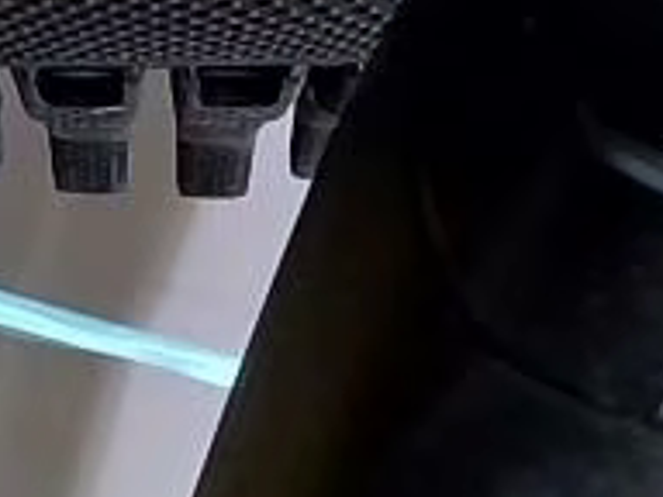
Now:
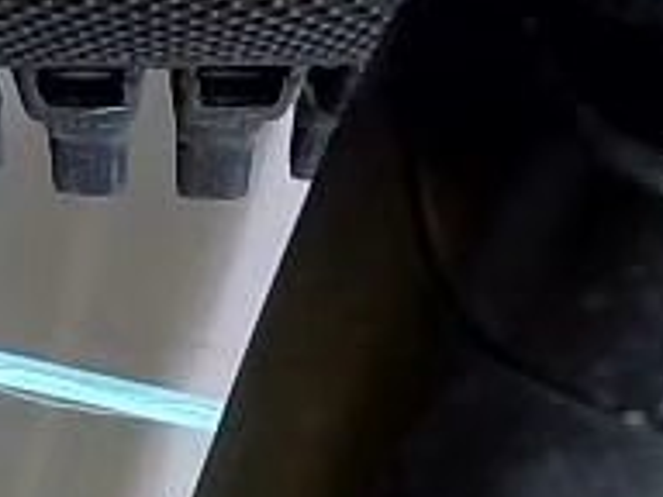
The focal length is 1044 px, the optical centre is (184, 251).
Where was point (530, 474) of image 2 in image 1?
on the gripper
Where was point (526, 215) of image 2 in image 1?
on the gripper
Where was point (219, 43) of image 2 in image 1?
on the gripper
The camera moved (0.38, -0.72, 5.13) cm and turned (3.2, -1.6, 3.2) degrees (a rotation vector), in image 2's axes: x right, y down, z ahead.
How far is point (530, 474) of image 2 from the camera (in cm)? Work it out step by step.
In image 1: it moves with the camera, so can't triangulate
Depth by eye ≈ 6.3 cm
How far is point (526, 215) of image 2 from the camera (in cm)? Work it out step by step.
In image 1: it moves with the camera, so can't triangulate
Depth by eye ≈ 5.8 cm
